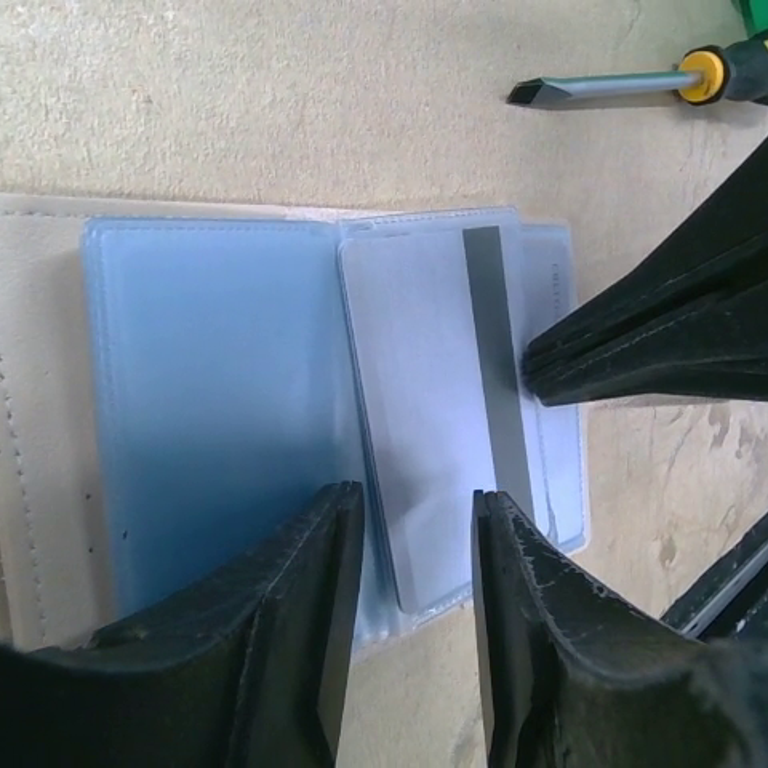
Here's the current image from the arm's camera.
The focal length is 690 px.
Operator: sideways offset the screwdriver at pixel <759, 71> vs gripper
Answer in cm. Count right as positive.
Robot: +12.5
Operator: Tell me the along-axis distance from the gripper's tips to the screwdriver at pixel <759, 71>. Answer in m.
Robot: 0.182
